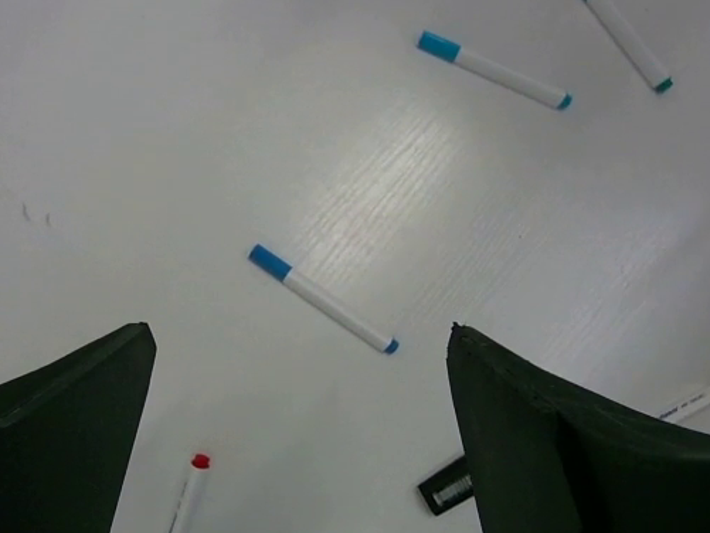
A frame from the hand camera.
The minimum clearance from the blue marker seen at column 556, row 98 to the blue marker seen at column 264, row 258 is 19.0 cm.
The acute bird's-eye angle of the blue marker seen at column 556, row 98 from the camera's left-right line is 25 degrees.
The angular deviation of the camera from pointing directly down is 9 degrees.
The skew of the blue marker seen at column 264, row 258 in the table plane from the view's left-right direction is 35 degrees.
